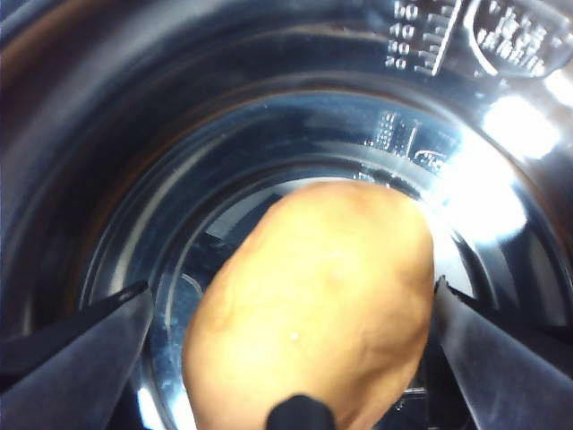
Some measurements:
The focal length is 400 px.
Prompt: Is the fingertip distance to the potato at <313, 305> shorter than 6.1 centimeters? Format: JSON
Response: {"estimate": true}

